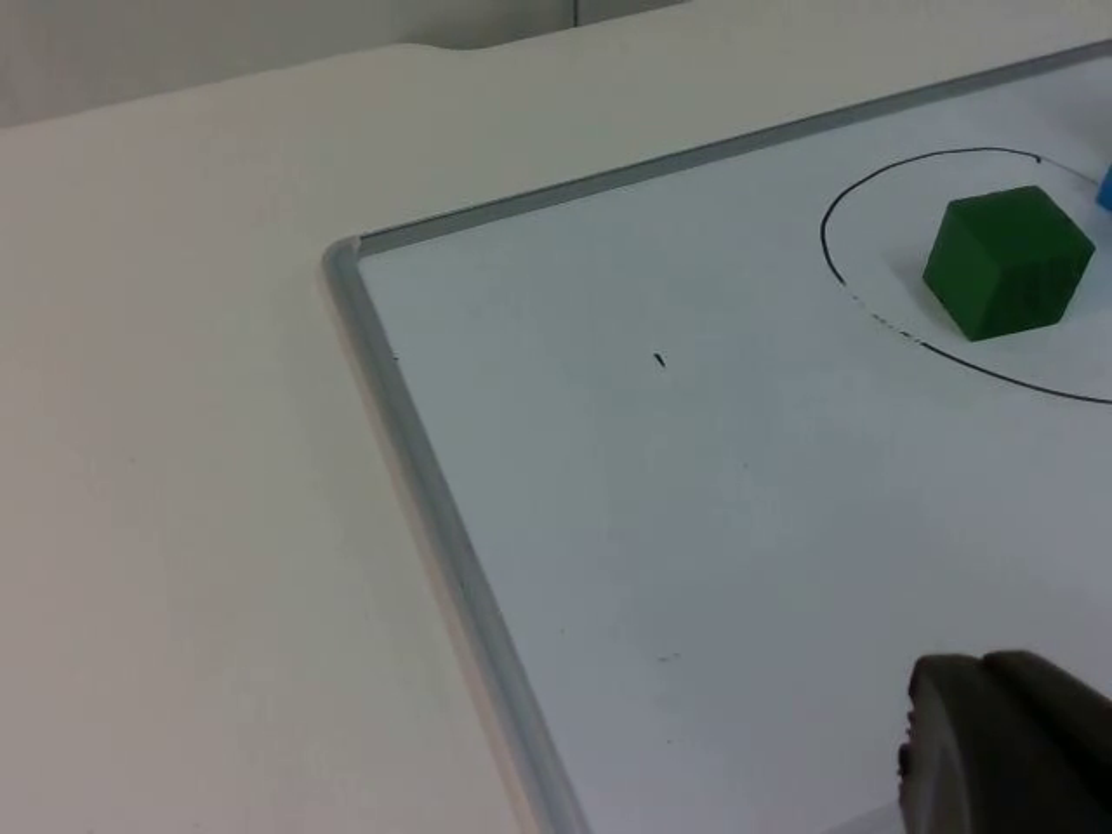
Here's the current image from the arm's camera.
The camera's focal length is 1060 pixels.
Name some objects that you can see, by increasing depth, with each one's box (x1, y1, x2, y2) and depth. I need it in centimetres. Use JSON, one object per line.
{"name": "whiteboard", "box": [332, 47, 1112, 834], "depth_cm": 48.3}
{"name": "green cube", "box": [924, 186, 1095, 341], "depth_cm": 49.2}

